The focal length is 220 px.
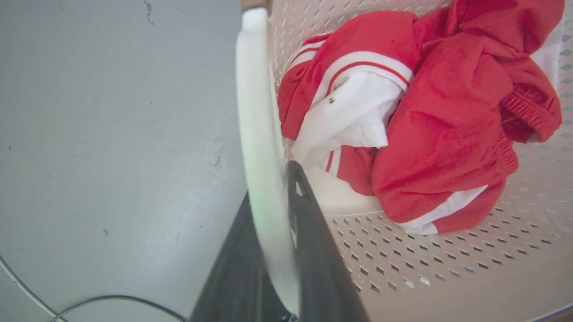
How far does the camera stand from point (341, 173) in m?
0.252

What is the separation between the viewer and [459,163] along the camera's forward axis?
0.204 m

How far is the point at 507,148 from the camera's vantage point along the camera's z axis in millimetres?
208

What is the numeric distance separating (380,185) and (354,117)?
79 mm

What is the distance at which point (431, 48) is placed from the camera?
8.12 inches

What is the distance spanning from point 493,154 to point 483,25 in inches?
4.78

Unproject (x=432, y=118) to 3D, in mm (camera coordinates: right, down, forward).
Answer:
(134, -32, 196)

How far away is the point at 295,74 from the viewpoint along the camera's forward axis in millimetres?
246

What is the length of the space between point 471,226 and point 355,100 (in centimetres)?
19.9

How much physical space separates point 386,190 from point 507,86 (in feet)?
0.467

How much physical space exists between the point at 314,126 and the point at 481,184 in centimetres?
18.0

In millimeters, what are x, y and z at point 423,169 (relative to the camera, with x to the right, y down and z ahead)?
(137, 16, 215)

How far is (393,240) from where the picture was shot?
22.7 cm

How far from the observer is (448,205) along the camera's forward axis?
22.8 centimetres

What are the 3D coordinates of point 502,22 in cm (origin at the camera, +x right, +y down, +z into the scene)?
(18.7, -11.3, 17.6)

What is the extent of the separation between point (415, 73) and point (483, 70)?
2.17 inches

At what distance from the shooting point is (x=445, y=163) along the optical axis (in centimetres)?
20.8

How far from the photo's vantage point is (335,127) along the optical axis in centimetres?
21.0
